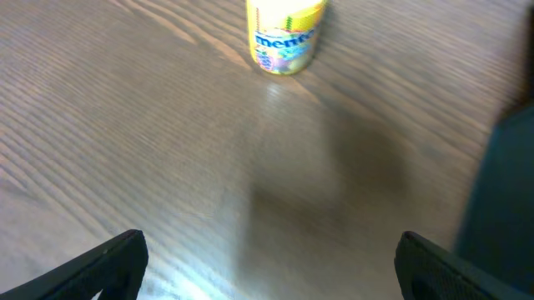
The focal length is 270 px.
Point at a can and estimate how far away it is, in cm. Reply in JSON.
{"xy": [284, 20], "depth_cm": 18.3}
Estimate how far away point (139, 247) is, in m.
0.094
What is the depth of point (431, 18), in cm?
27.4
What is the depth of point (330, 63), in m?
0.253
